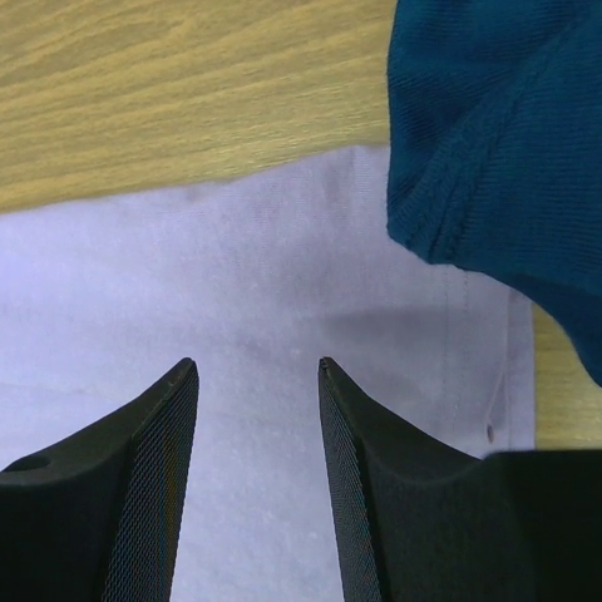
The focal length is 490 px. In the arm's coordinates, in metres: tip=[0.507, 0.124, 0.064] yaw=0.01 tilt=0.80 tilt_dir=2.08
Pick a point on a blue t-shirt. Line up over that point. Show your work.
Blue t-shirt: pixel (523, 163)
Spot straight below the gripper: (310, 335)
Error right in the image ~ 0.070 m
Error up in the image ~ 0.053 m
Image right, in the arm's axes = (cos(yaw), sin(yaw)) = (cos(0.01), sin(0.01)) = (1.000, 0.010)
Image up, in the arm's axes = (-sin(yaw), cos(yaw)) = (-0.010, 1.000)
Move = error right * image right + error up * image up = 0.070 * (1.000, 0.010) + 0.053 * (-0.010, 1.000) = (0.069, 0.054) m
Goal = tip + move = (0.507, 0.124) + (0.069, 0.054) = (0.576, 0.178) m
Length of the move = sqrt(0.069**2 + 0.054**2) = 0.088 m
Lined up before moving (within 0.02 m)? 0.088 >= 0.02, so no
